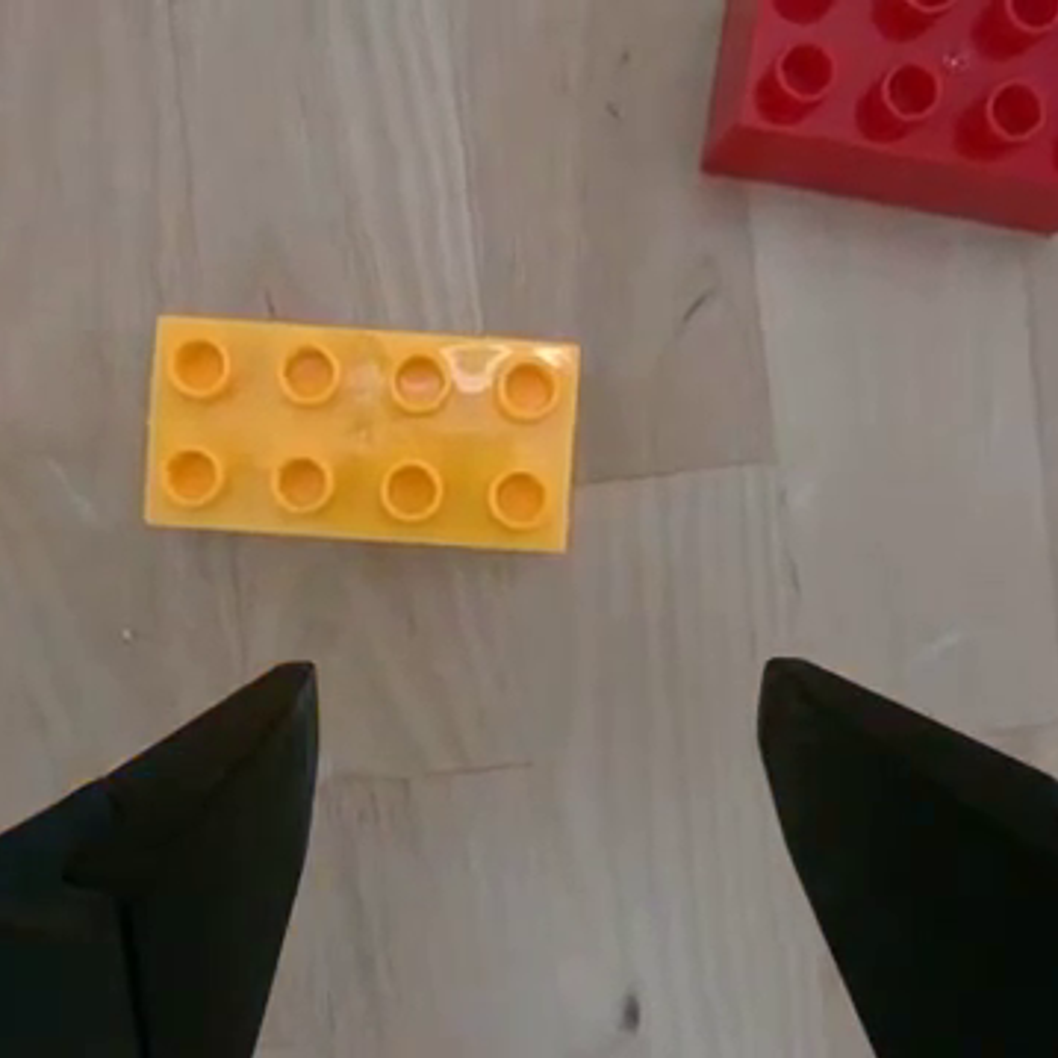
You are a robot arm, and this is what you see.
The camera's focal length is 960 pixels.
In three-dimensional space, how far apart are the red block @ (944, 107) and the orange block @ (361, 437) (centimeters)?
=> Looks like 10.2 centimeters.
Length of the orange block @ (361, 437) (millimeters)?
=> It's about 62 millimeters long.
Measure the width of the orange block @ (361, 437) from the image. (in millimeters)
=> Just about 30 millimeters.
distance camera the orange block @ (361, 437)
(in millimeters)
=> Maybe 139 millimeters.
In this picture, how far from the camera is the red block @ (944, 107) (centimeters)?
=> I'd estimate 14.3 centimeters.
